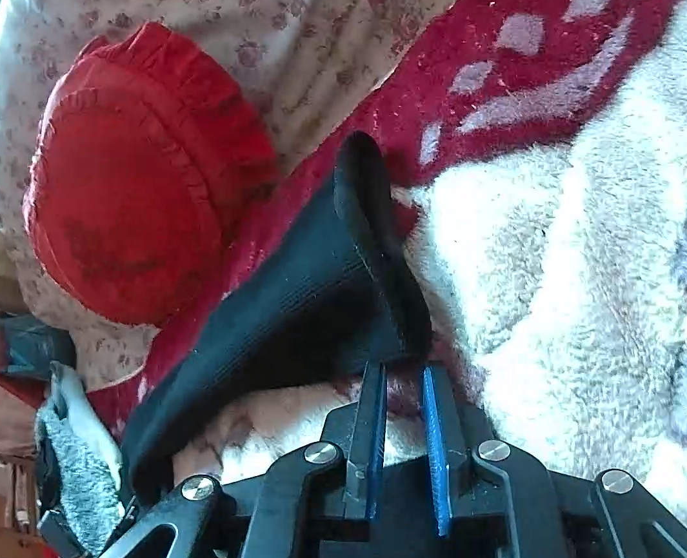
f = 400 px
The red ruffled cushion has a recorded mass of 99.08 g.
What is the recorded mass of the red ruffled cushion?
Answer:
It is 99.08 g.
Estimate the true distance between the patterned blanket seen at (685, 269) and the point seen at (291, 288). Measure in mm. Roughly is fine.
Answer:
That's roughly 135 mm.
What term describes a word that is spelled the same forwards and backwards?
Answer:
Such a word is called a palindrome.
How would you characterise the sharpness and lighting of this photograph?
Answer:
The image is slightly soft, with bright light that washes out parts of the pale fabric on the right.
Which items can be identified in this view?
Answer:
The view contains a red ruffled cushion, a black fabric item resembling a sock or sleeve, a red and white fleecy blanket, floral fabric, and a black gripper with blue pads.
Verify: the point seen at (291, 288) has smaller depth from the camera than the point at (428, 17). True or false?
Answer:
true
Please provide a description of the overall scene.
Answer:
A black gripper with blue inner pads extends over a soft surface covered with a plush red and white blanket. A black fabric item lies in front of its jaws, and a round red cushion with ruffled edges rests nearby on pale floral fabric. Some additional fabric items are partly visible at the left side.
Seen from the camera, which is farther off, the patterned blanket seen at (685, 269) or the point at (354, 397)?
Answer:
The point at (354, 397), I'd say.
